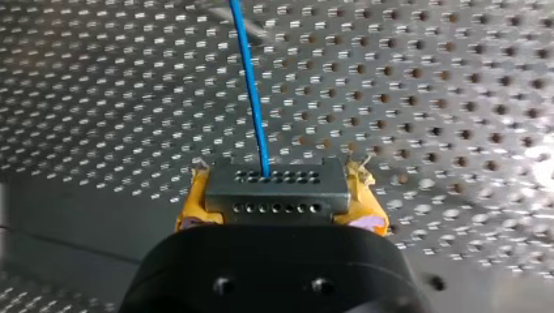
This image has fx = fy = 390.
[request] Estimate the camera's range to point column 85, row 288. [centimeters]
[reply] Its depth is about 40.3 centimeters.
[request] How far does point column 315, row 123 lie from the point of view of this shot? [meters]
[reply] Somewhere near 0.311 meters.
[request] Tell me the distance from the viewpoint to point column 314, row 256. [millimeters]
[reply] About 78 millimeters.
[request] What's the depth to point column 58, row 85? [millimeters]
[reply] Approximately 380 millimeters.
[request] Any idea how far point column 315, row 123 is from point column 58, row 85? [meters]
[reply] Approximately 0.255 meters.
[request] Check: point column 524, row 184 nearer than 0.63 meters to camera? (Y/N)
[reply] Y
